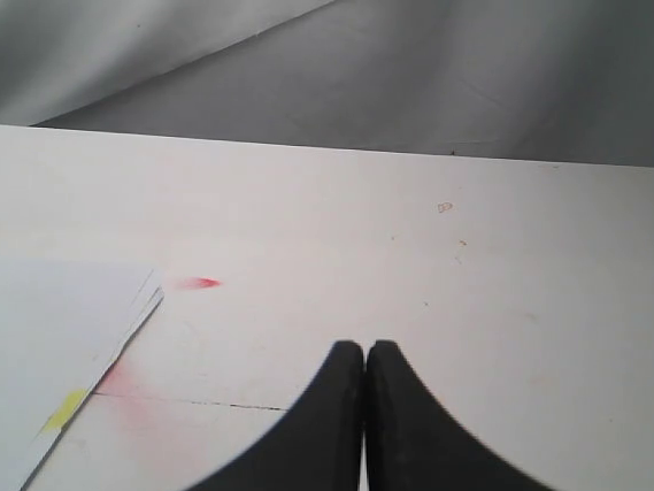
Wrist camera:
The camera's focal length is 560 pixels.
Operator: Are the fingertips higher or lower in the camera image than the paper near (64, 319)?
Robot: The fingertips are lower in the camera image.
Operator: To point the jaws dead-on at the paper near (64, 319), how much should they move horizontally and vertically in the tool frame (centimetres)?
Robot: It's 20.0 centimetres left and 10.7 centimetres down in the gripper's frame.
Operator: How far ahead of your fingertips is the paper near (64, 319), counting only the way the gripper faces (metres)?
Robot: The paper near (64, 319) is 0.256 metres ahead.
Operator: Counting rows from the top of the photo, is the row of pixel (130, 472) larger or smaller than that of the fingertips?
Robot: The row number is larger for pixel (130, 472).
